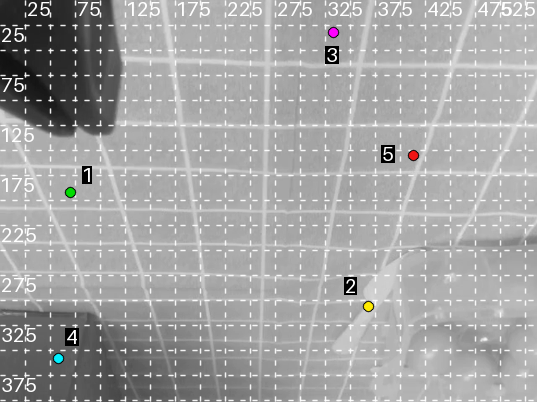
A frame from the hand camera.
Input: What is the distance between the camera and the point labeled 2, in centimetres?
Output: 43.4 centimetres
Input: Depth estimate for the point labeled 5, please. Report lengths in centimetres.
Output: 30.7 centimetres
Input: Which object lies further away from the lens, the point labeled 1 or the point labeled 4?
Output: the point labeled 4
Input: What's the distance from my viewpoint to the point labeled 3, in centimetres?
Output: 24.4 centimetres
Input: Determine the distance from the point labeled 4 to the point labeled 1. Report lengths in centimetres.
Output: 16.3 centimetres
